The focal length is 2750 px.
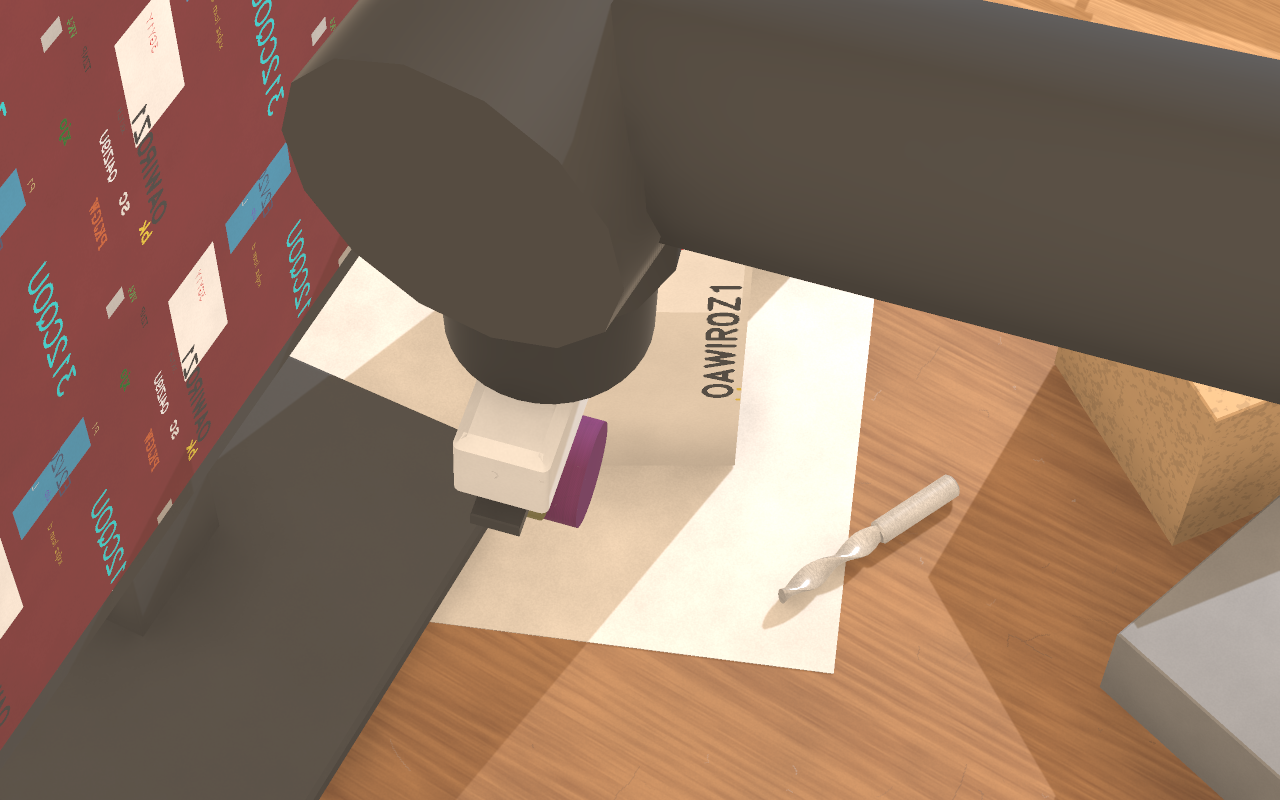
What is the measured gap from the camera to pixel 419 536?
1067mm

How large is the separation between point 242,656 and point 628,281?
1.268 feet

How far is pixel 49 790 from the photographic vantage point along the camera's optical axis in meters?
1.00

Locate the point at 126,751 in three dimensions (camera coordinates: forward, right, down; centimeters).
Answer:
(101.3, -18.9, 12.9)

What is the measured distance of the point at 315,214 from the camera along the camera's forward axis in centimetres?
100.5

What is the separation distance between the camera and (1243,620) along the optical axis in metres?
1.02

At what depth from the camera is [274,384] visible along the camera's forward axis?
1.10m

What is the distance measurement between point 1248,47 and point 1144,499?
3.955 feet

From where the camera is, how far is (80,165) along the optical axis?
0.82m

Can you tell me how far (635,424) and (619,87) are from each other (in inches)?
15.58

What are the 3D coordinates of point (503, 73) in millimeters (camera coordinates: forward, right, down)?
(674, -33, -80)

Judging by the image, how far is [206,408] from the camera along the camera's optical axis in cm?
98.2

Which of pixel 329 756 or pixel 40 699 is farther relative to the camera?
pixel 329 756

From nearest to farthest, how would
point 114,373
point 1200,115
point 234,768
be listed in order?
point 1200,115 → point 114,373 → point 234,768

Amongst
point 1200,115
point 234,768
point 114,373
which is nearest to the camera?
point 1200,115

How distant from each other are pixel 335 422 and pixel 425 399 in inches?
1.58

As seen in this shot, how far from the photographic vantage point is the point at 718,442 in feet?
3.56

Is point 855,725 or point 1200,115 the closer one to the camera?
point 1200,115

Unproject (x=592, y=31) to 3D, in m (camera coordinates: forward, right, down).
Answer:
(0.688, -0.012, -0.092)

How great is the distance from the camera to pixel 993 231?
643mm

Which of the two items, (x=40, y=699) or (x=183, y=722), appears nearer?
(x=40, y=699)

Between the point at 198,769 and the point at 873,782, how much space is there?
249 millimetres

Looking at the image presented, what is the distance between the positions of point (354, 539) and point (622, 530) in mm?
105
